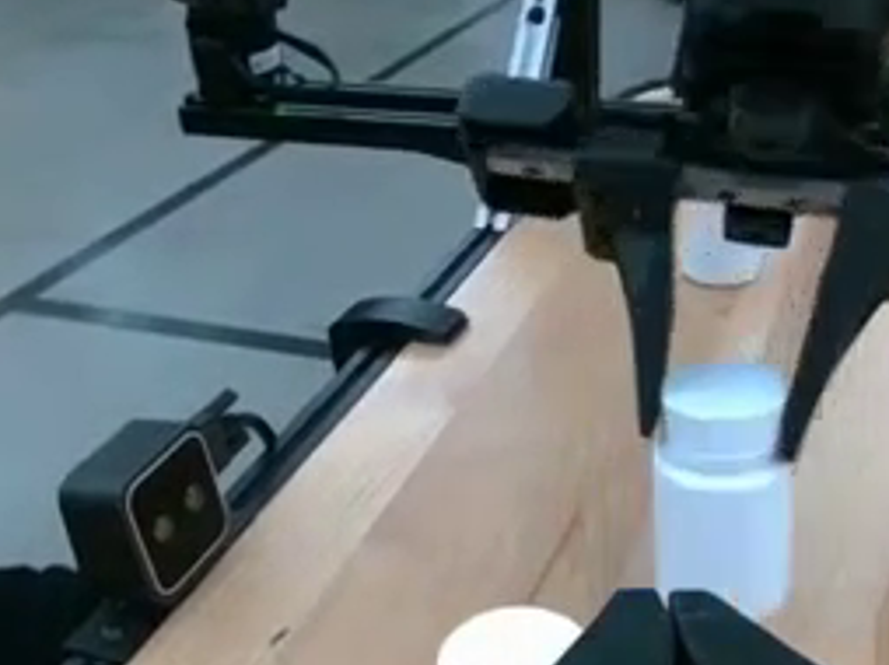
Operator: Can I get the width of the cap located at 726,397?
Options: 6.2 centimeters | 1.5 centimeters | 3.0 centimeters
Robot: 3.0 centimeters
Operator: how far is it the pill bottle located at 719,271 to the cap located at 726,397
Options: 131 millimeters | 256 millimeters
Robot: 256 millimeters
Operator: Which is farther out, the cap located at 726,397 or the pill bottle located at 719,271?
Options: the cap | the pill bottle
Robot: the pill bottle
